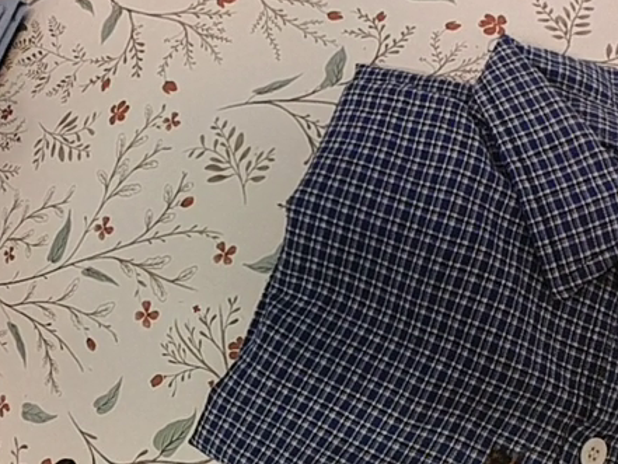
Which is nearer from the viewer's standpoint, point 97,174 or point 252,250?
point 252,250

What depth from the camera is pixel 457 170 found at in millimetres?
183

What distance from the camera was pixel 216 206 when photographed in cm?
24.9

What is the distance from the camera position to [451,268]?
0.176 m

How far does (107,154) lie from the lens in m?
0.281

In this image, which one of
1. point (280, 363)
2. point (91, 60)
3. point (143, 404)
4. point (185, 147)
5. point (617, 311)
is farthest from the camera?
point (91, 60)

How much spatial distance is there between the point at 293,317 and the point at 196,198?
0.093 m

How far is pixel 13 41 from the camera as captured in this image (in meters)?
0.355

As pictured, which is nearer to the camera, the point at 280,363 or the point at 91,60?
the point at 280,363

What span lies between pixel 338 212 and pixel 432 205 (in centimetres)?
3.8

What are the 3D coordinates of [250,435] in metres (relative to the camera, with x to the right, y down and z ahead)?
(-0.024, 0.087, 0.190)

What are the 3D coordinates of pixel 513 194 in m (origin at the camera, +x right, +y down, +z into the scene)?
(0.082, -0.015, 0.180)

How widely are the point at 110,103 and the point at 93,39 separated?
0.072 meters

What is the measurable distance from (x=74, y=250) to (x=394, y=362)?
200mm

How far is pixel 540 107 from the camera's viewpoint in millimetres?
183

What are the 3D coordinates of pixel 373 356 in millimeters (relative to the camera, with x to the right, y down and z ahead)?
(26, 50, 188)

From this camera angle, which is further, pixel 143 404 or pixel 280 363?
pixel 143 404

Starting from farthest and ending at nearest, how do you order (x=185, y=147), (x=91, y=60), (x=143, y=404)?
1. (x=91, y=60)
2. (x=185, y=147)
3. (x=143, y=404)

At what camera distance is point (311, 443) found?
0.182m

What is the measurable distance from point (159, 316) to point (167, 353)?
0.021m

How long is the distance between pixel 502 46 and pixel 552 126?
0.051 m

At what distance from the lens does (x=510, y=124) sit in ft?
0.616

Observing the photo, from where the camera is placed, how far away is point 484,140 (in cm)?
19.7
